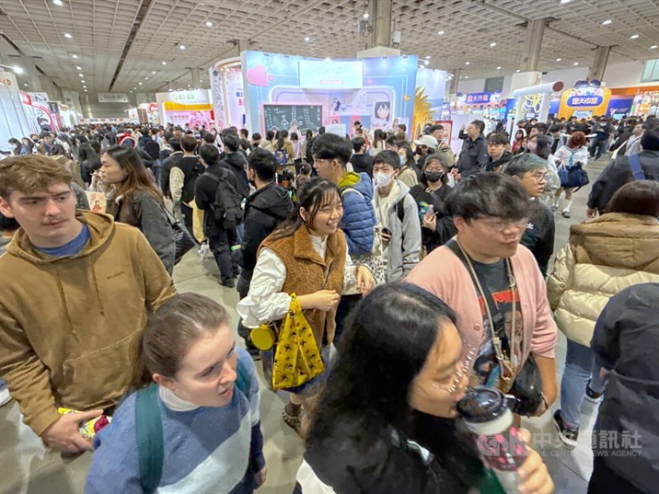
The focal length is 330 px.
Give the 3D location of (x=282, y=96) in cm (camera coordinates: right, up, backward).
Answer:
(-144, 455, -998)

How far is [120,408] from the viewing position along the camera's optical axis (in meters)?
0.93

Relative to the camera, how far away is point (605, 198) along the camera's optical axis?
3.33m

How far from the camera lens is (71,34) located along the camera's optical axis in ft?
43.6

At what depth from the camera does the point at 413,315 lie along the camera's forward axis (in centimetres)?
83

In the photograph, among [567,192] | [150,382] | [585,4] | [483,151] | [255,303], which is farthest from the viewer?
[585,4]

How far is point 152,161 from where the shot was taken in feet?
19.9

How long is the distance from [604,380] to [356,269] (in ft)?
4.38

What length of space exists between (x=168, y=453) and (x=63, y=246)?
862mm

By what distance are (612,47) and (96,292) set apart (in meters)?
27.4

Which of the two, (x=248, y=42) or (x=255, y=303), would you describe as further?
(x=248, y=42)

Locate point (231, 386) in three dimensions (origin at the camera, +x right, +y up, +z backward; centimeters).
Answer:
(-29, -41, -96)

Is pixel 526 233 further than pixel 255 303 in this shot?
Yes

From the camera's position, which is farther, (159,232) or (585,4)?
(585,4)

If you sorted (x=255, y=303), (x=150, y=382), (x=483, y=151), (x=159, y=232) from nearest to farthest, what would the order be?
(x=150, y=382)
(x=255, y=303)
(x=159, y=232)
(x=483, y=151)

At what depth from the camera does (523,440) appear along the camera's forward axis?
0.76 metres

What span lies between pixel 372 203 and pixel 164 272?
1.60m

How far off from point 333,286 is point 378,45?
1132 centimetres

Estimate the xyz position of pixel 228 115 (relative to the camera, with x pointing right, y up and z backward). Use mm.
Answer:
(-3431, 4462, -11152)

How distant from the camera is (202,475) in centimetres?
99

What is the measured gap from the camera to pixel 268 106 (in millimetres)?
9712

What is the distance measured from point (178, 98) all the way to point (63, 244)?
17.9m

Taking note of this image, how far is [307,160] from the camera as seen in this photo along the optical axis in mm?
6804
